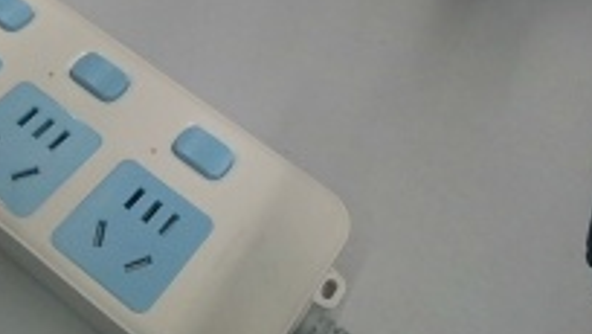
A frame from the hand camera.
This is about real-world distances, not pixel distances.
A straight line from the spot at pixel (468, 117) to the spot at pixel (36, 143) would be 17 centimetres long.
For the spot at pixel (233, 257) versus the spot at pixel (468, 117), closer to the camera is the spot at pixel (233, 257).
The camera's distance to the spot at pixel (178, 225) comes out to 18 centimetres.
From the lens, the spot at pixel (36, 143) is about 18 centimetres away.
The picture puts the spot at pixel (91, 329) at a depth of 19 centimetres.
From the lens, the spot at pixel (181, 315) is about 17 centimetres away.
Along the camera's viewing axis, the spot at pixel (120, 79) is 20 centimetres out.
The vector from the spot at pixel (181, 315) to the spot at pixel (233, 257) has a length of 2 centimetres.
